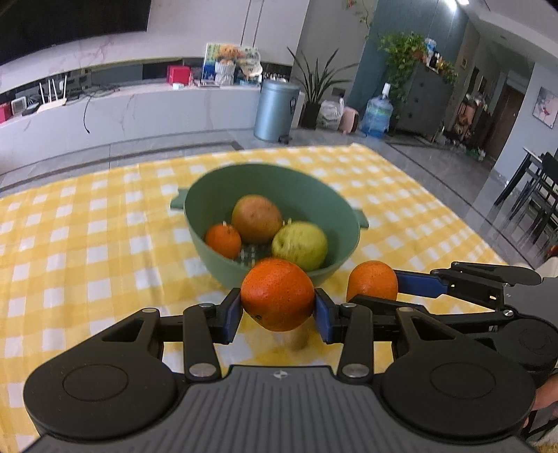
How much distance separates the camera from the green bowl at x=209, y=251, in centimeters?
21.5
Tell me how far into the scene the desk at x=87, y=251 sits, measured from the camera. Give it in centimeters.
26.9
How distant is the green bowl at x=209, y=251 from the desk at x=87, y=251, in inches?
7.7
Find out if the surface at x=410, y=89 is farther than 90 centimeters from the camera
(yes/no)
yes
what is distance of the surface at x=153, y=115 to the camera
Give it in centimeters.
133.2
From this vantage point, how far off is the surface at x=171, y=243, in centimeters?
31.5
